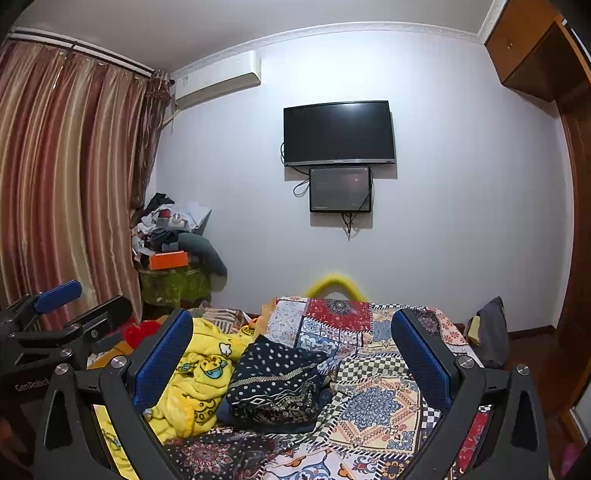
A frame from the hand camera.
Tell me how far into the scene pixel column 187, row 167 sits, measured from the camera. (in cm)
185.2 cm
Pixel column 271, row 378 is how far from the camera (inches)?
17.4 in
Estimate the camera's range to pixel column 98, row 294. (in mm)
1270 mm
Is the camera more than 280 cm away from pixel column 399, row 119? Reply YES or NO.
NO
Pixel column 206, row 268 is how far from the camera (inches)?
68.7 in
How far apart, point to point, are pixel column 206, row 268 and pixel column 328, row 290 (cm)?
94.1 cm
